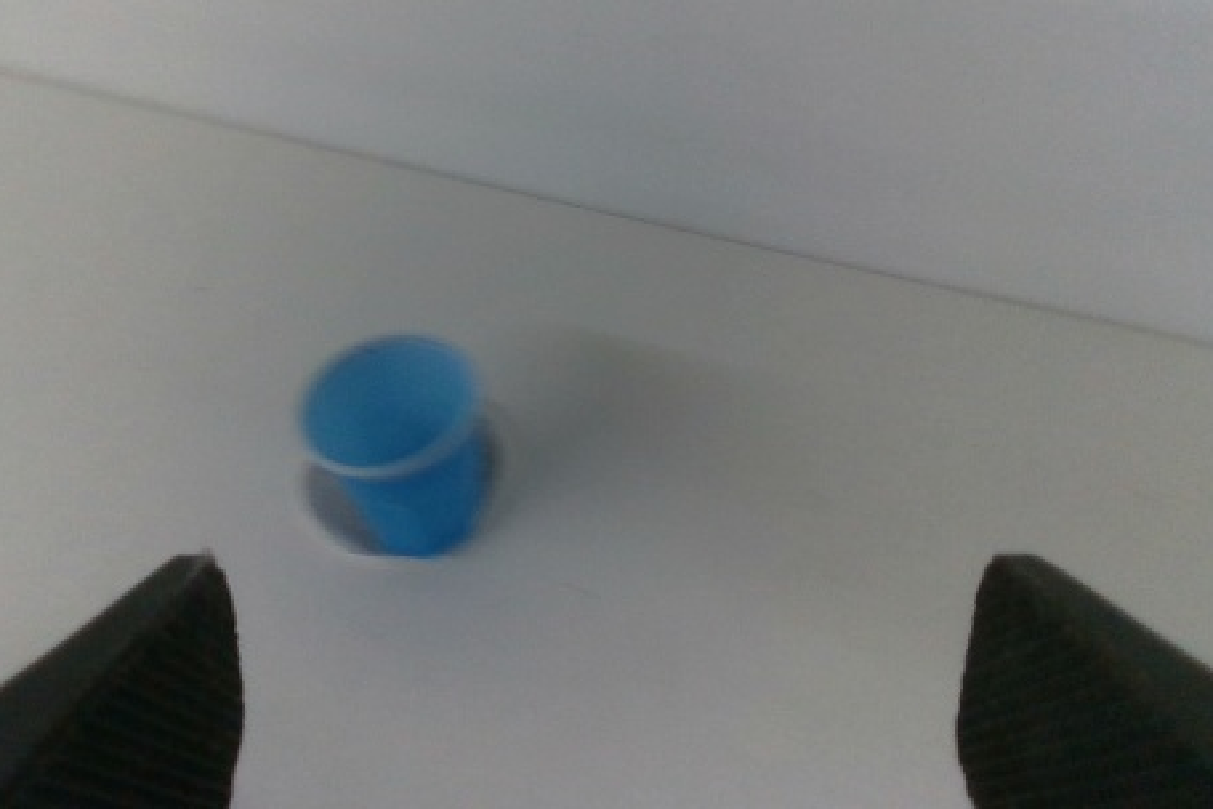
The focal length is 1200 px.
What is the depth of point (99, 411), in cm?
59.6
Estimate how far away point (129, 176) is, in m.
0.72
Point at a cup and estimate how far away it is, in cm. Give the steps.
Position in the image: (392, 435)
Opposite edges: (384, 340), (404, 554)
Size in pixels = sqrt((404 - 384)^2 + (554 - 340)^2) = 215 px
Real size: about 9.2 cm
Depth = focal length * real size / size in pixels = 1200 * 9.2 / 215 = 51.3 cm
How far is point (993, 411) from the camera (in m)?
0.55
